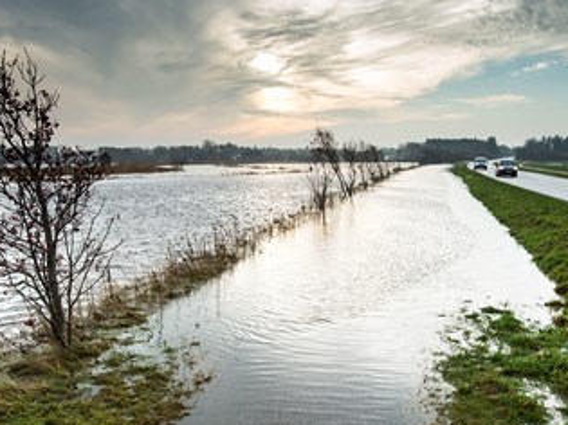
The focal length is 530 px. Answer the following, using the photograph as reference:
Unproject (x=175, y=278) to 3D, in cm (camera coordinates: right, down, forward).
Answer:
(-295, 185, 1476)

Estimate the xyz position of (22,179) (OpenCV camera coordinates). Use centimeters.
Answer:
(-404, -50, 859)

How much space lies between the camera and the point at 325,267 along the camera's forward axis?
1599cm

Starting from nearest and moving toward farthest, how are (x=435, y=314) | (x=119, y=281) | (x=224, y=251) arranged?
(x=435, y=314) → (x=119, y=281) → (x=224, y=251)

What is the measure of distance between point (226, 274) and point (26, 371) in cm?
782

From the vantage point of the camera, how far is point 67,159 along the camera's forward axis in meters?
8.90

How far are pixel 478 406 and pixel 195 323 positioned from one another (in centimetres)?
626

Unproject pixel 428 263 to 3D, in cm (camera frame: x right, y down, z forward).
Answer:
(450, 161, 1595)

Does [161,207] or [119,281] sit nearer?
[119,281]

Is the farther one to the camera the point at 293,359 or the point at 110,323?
the point at 110,323

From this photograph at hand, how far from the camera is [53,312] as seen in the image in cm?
904

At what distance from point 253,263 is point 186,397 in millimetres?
10049

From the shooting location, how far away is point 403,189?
5051cm

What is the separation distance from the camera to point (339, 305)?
11753 mm

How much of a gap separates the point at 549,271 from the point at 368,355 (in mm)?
7950

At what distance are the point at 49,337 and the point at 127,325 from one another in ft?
5.61

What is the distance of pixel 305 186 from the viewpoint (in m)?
67.1

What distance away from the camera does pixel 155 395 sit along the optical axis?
7.26 m

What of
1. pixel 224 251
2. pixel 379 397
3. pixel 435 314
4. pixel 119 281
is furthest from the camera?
pixel 224 251

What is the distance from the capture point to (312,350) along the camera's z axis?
892 cm

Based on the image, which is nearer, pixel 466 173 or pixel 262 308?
pixel 262 308

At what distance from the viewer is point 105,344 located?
373 inches

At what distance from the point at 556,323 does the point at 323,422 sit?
5.76 meters
